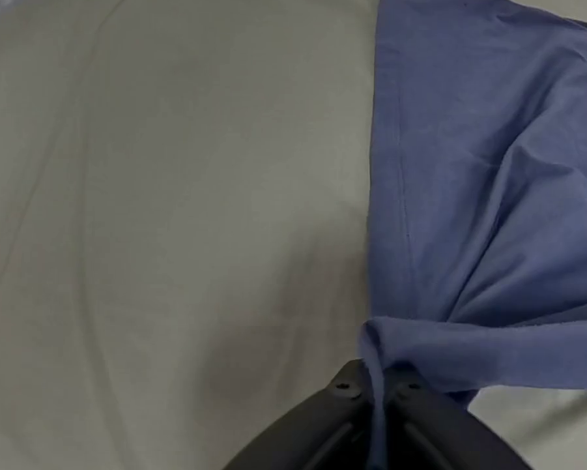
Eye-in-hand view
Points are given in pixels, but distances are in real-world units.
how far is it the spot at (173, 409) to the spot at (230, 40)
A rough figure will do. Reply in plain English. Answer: The spot at (173, 409) and the spot at (230, 40) are 304 mm apart.
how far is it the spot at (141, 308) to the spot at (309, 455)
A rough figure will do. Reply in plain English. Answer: The spot at (141, 308) and the spot at (309, 455) are 140 mm apart.
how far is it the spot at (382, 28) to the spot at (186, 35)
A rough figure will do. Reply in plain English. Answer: The spot at (382, 28) and the spot at (186, 35) are 195 mm apart.
